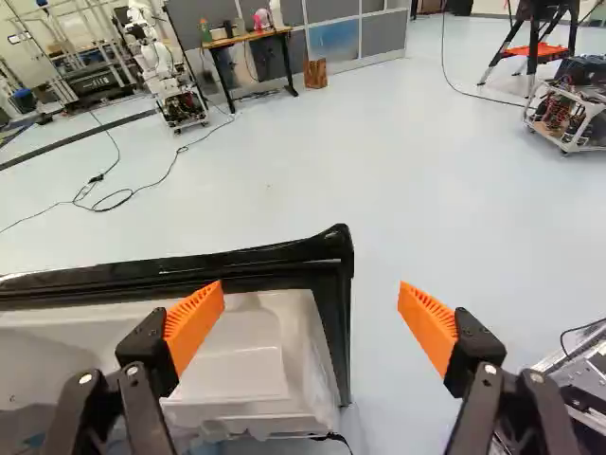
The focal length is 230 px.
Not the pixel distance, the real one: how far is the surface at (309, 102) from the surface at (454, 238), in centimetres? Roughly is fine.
approx 251cm

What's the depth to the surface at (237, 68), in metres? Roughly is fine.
The camera is 3.01m from the surface at (237, 68).

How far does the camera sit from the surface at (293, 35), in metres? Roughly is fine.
3.04m or so.

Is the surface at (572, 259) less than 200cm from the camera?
yes

